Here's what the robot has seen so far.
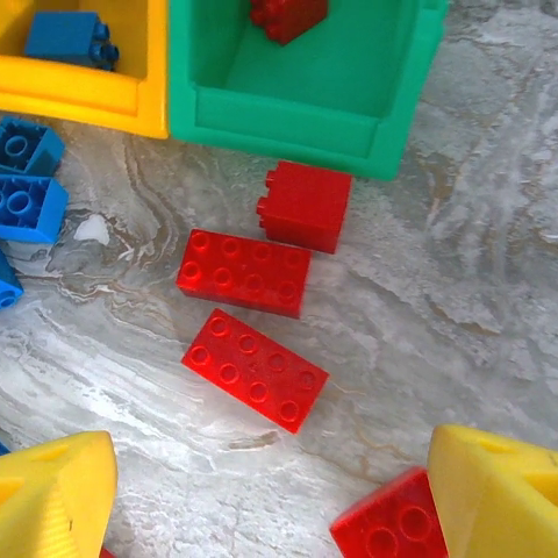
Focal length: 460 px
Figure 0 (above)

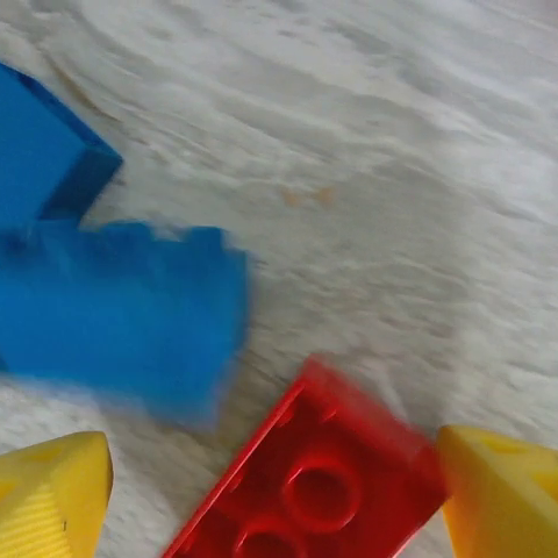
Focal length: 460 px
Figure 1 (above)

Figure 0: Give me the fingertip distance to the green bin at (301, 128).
about 6.8 inches
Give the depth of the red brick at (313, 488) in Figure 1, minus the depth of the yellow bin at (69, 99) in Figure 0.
-6.2 inches
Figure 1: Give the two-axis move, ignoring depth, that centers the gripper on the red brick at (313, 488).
0.3 inches to the right and 0.1 inches down
